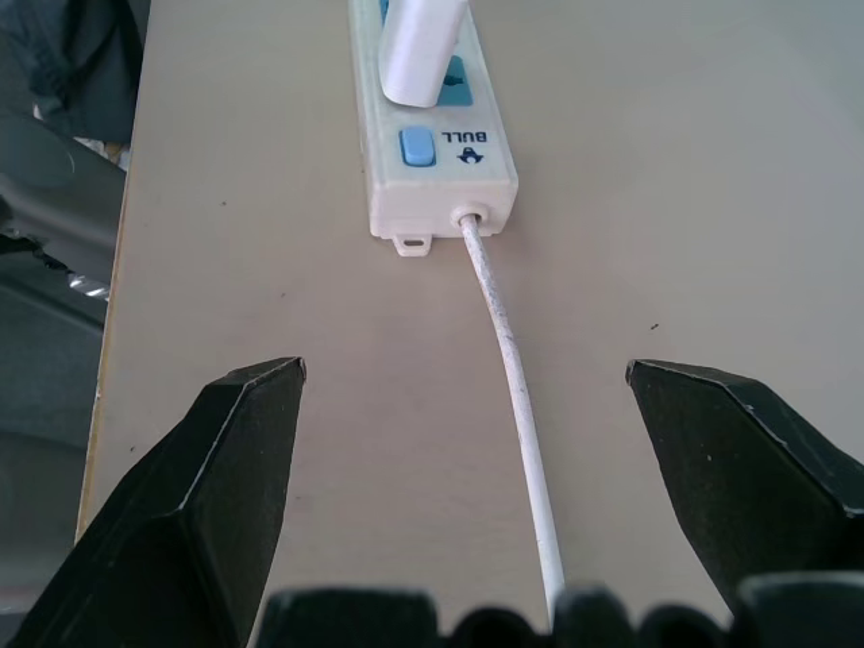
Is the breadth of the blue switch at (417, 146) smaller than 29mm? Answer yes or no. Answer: yes
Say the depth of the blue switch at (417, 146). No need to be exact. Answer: 8in
